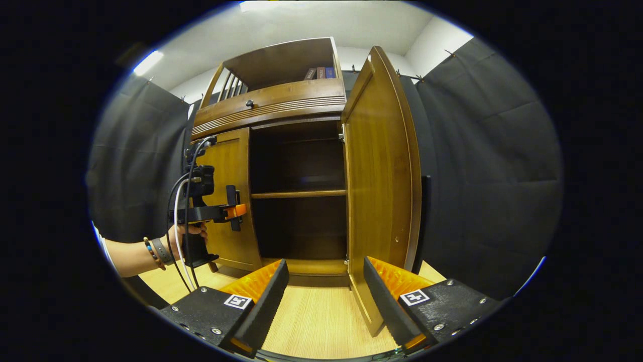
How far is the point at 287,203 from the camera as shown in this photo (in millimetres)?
819

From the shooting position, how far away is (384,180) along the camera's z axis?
0.559ft

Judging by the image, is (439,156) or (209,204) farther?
(439,156)

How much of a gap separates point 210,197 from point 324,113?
1.582 ft

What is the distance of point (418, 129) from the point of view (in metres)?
0.888

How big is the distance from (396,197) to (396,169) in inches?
1.17

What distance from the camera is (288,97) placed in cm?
41.8

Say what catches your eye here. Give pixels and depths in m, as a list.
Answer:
- small knob (250, 103): 0.408 m
- wooden shoe cabinet (281, 101): 0.419 m

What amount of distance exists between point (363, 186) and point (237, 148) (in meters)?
0.401

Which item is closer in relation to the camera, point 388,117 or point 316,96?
point 388,117

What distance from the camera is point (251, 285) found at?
92mm

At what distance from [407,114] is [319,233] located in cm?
78.4

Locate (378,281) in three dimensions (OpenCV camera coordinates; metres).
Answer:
(0.042, 0.083, 0.096)

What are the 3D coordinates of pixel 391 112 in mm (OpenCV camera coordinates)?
(67, -80, 132)

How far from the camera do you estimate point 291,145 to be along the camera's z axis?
0.778 meters

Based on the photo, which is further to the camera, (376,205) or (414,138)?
(376,205)

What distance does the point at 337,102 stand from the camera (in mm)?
402

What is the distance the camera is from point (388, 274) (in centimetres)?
10.6
